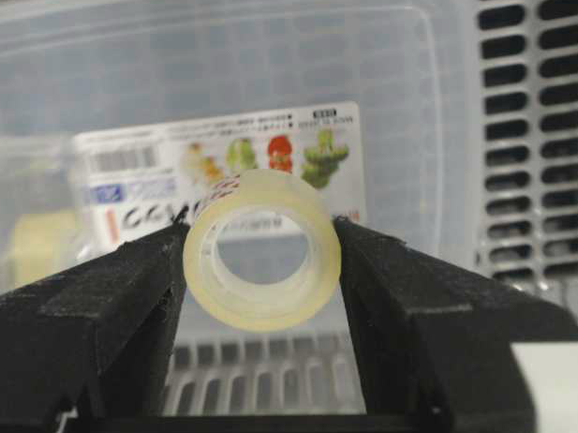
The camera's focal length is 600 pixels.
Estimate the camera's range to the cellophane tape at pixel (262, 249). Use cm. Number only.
26.0
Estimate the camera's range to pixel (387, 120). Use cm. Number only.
23.9
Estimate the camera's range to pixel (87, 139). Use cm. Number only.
24.2
